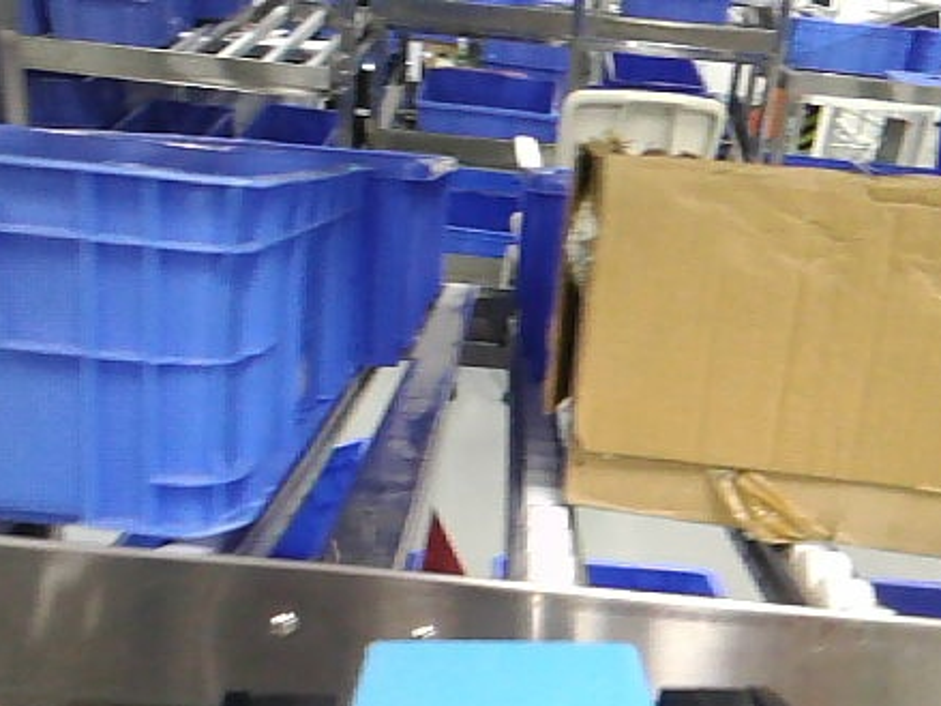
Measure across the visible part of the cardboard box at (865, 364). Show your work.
Actual span ≈ 18.2 cm
Edges: (854, 543), (878, 177)
Apparent span = √((878 − 854)² + (543 − 177)²) = 367 px
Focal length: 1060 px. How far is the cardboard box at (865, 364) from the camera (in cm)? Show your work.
Distance = focal length × actual span ÷ apparent span = 1060 × 18.2 ÷ 367 = 52.6 cm
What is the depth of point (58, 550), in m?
0.405
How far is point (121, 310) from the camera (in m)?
0.438
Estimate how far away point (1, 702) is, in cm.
43.0
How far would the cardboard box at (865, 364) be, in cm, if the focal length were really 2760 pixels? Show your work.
Distance = focal length × actual span ÷ apparent span = 2760 × 18.2 ÷ 367 = 136.9 cm
